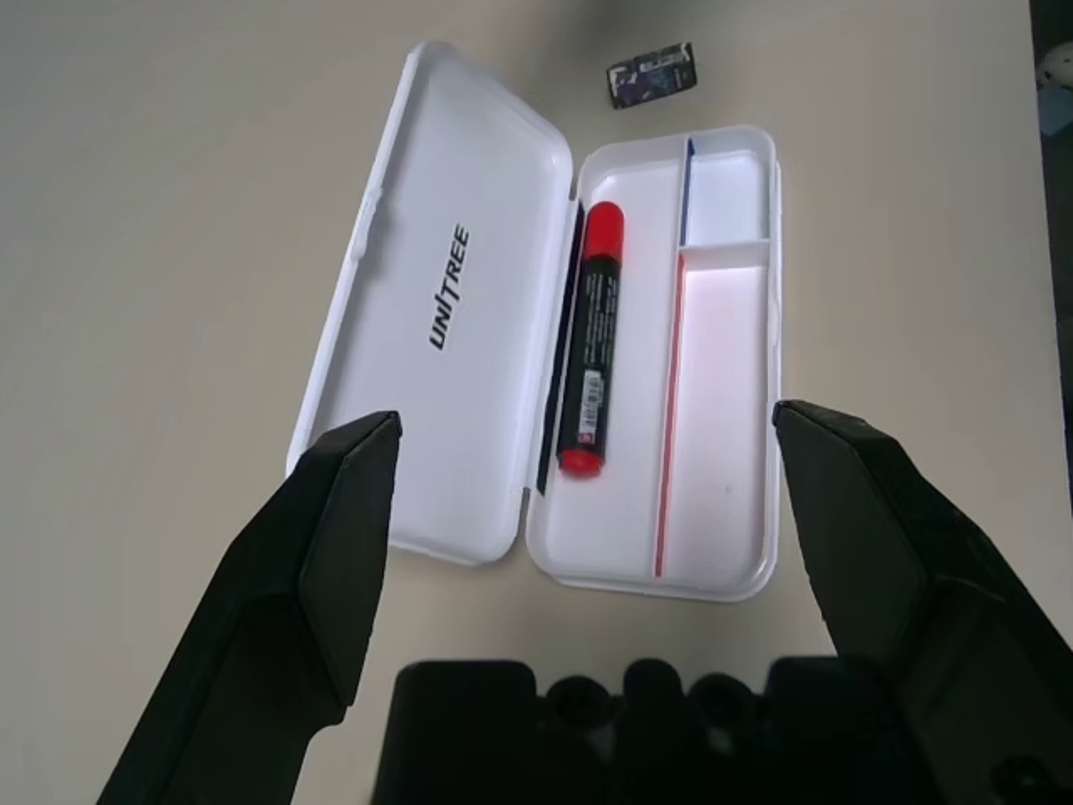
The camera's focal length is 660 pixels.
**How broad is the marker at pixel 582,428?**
0.7 inches

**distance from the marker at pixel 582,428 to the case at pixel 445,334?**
2.4 inches

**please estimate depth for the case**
9.6 inches

